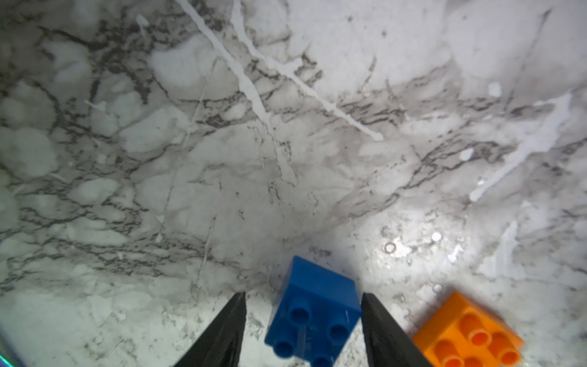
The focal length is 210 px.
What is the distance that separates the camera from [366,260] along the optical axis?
0.09 meters

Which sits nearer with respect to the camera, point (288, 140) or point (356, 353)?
point (288, 140)

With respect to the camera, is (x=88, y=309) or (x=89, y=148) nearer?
(x=89, y=148)

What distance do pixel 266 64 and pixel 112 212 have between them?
91 mm

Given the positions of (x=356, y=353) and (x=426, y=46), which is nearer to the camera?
(x=426, y=46)

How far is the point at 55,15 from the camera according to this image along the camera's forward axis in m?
0.07

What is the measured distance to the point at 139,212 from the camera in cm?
9.2

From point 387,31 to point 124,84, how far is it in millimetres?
98

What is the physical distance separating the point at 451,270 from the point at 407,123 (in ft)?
0.21

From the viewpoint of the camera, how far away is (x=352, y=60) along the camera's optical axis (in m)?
0.07

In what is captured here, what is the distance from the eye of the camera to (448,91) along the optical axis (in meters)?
0.07

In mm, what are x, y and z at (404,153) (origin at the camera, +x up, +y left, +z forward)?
(12, -41, 80)

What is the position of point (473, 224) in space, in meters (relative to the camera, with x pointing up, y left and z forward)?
(-0.014, -0.072, 0.085)

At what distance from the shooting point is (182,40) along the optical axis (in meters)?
0.07

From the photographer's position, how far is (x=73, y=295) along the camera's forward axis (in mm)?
105

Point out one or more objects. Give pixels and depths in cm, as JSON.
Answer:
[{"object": "blue brick", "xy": [312, 313], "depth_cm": 7.4}]

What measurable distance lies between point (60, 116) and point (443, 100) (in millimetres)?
149

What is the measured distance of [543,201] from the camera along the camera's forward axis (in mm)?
81
